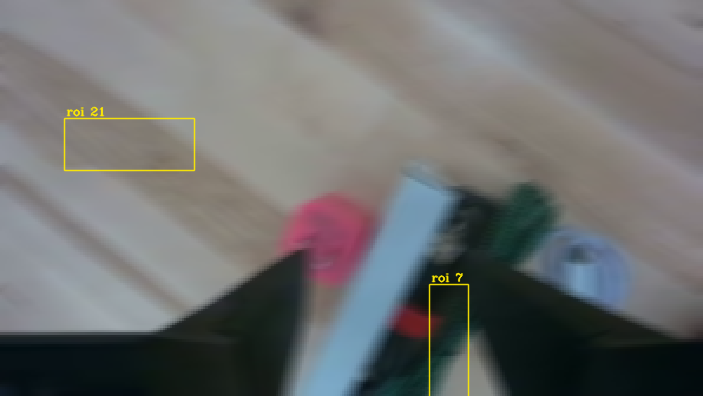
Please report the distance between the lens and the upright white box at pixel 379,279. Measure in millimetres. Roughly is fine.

That's 108 mm.

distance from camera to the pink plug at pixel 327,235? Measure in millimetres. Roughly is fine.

I'd estimate 159 mm.

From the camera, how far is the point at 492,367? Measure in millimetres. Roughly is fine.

Close to 89 mm.

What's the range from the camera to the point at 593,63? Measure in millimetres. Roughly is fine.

It's 165 mm away.

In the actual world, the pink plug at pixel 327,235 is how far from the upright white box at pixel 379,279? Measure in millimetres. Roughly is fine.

My estimate is 55 mm.

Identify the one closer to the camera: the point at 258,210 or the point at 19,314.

Pretty sure it's the point at 258,210.

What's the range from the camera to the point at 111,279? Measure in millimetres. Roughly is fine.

Roughly 239 mm.

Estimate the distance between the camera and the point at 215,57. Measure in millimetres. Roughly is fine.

The depth is 202 mm.

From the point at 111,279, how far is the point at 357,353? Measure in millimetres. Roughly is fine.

Close to 207 mm.

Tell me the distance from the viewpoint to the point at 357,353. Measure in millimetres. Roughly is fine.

Around 113 mm.

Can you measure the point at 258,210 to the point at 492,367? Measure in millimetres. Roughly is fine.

That's roughly 155 mm.

